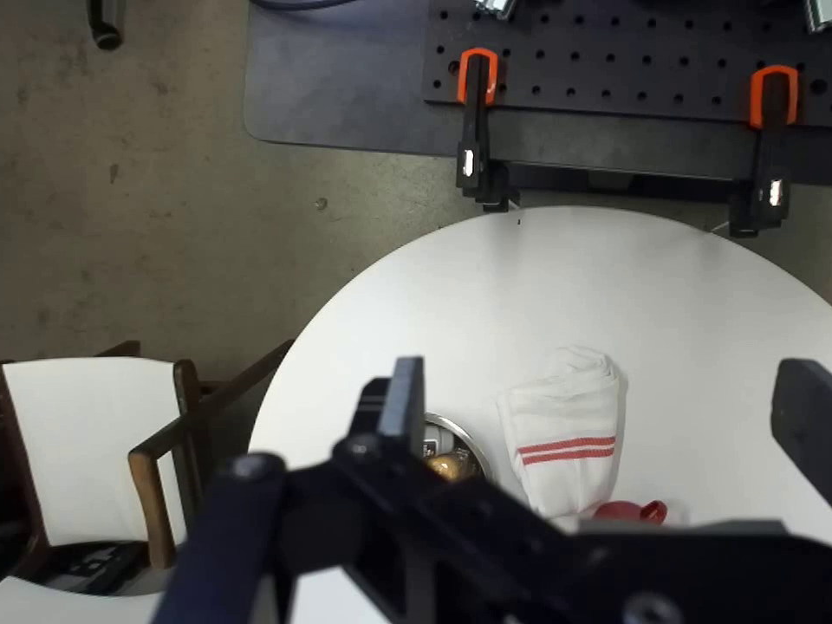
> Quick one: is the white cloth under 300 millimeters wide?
Yes
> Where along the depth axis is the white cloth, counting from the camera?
Maybe 680 millimeters.
